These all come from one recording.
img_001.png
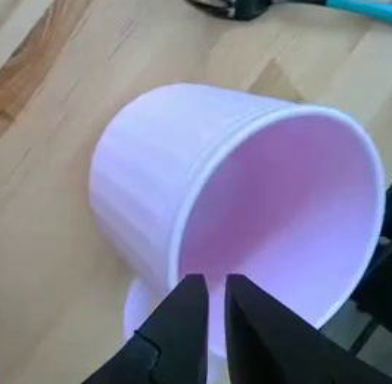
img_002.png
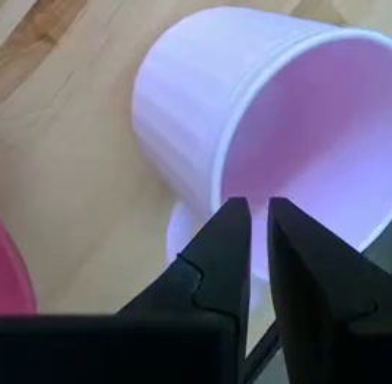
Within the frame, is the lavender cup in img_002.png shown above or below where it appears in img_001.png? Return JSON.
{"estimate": "above"}
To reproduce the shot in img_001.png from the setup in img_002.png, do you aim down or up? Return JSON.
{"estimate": "up"}
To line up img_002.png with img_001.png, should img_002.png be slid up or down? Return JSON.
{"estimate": "down"}
